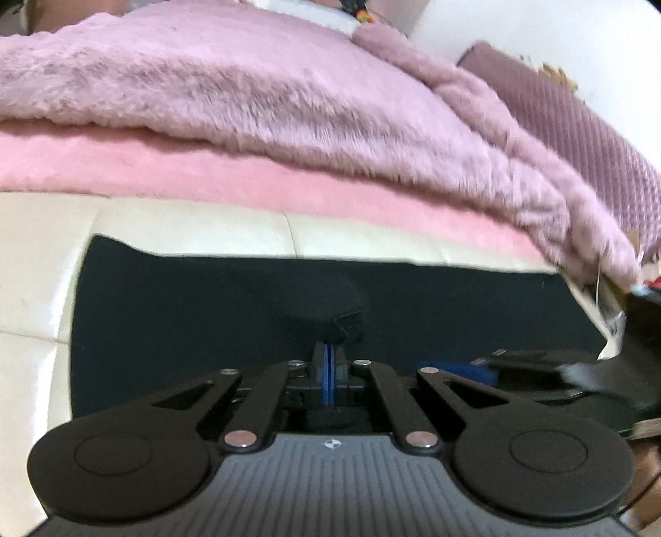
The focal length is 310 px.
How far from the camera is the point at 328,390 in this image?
104 millimetres

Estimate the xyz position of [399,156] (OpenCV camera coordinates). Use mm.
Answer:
(89, -159, 382)

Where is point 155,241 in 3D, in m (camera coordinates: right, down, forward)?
(-0.154, -0.030, 0.235)

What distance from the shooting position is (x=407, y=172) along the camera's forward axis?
1.286ft

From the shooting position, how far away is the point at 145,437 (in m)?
0.053

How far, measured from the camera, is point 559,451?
0.044 metres

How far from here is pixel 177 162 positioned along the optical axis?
0.939 ft

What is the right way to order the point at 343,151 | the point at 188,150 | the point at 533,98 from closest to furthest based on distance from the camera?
the point at 188,150
the point at 343,151
the point at 533,98

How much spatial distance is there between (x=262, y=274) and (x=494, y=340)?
9.90 inches

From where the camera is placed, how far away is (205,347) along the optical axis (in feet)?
0.621

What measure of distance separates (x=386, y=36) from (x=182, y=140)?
1.542 metres

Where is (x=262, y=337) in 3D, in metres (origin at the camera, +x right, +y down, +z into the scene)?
(-0.049, 0.043, 0.210)

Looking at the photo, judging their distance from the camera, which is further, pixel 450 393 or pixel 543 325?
pixel 543 325

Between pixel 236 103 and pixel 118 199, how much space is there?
161 millimetres

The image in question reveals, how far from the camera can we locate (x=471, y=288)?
0.338 meters

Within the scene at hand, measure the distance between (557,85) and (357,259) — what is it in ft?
6.656

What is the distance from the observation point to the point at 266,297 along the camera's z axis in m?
0.231

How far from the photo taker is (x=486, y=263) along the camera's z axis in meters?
0.426

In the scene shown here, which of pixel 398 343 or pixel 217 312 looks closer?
pixel 217 312

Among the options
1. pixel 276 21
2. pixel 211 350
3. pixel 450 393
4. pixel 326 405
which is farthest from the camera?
pixel 276 21

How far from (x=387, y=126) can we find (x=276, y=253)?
0.233m

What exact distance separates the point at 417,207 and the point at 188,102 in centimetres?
32.9

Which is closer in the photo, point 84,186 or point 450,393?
point 450,393
